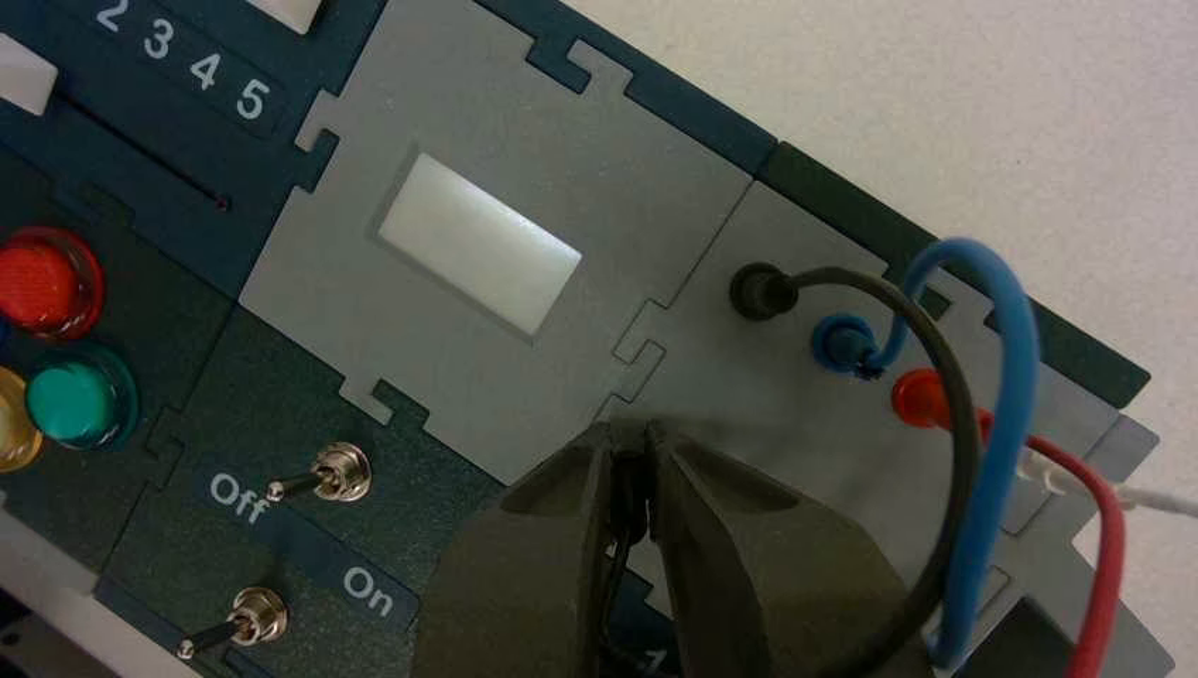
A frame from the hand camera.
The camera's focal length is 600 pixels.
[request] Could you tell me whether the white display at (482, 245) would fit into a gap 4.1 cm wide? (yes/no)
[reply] Yes.
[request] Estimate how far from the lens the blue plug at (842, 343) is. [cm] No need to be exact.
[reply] That's 14 cm.
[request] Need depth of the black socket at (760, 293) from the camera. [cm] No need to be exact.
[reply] Approximately 14 cm.
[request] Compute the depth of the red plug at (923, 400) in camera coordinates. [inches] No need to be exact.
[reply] Around 5 in.
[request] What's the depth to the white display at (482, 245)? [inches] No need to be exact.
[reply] Somewhere near 6 in.
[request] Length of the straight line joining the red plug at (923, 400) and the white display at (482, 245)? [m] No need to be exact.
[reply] About 0.11 m apart.
